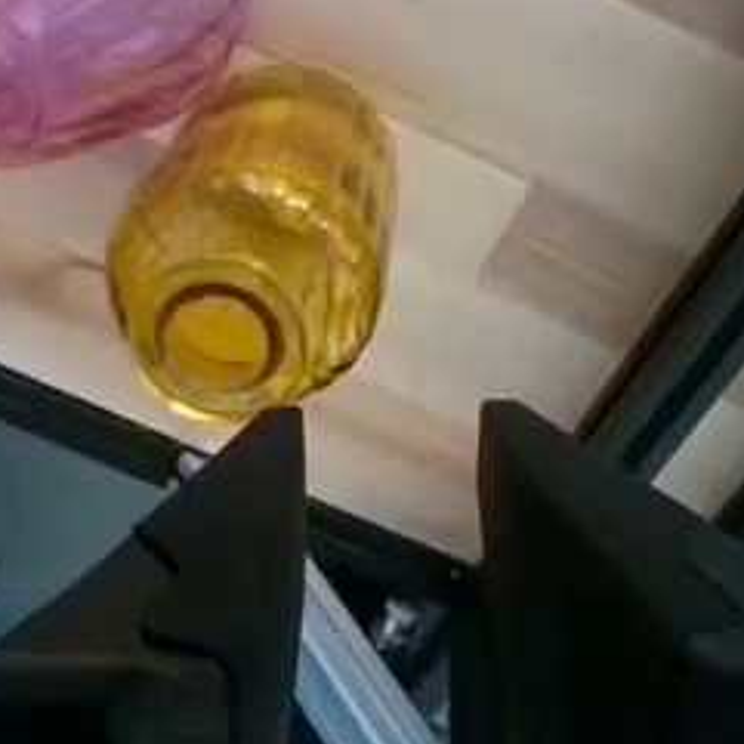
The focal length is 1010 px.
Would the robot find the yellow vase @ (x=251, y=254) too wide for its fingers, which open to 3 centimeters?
yes
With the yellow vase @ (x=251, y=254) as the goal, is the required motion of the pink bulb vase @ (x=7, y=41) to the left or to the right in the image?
right
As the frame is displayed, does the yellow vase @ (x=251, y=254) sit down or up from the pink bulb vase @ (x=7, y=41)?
down
